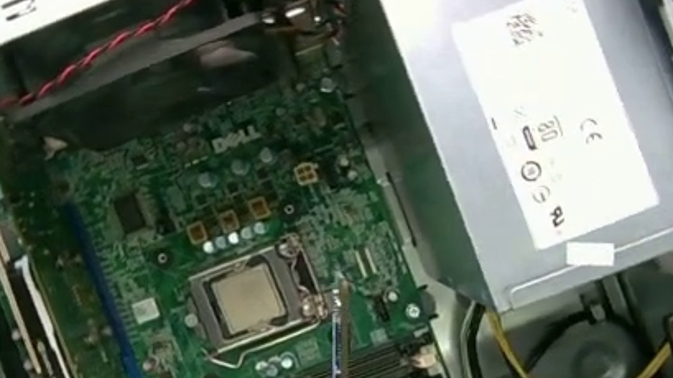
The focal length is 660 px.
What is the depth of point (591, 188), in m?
0.212
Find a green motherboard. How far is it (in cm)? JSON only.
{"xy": [181, 253], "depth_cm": 36.1}
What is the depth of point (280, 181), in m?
0.358
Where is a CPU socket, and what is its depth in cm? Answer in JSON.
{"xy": [255, 298], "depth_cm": 35.5}
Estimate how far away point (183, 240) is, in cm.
36.1
